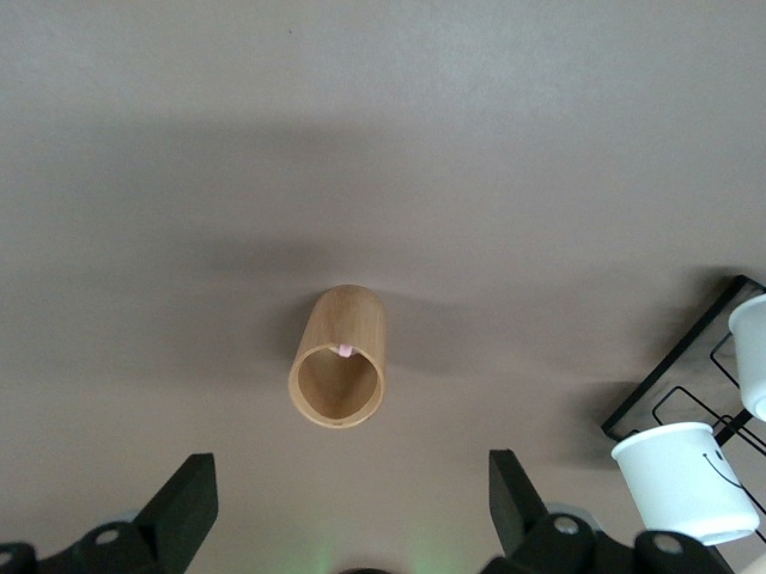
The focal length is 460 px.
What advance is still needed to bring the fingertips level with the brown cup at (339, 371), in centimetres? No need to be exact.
30 centimetres.

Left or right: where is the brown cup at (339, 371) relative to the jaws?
My answer: left.

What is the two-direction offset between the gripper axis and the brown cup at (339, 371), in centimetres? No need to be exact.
Move the gripper 3 centimetres to the left and 6 centimetres down.

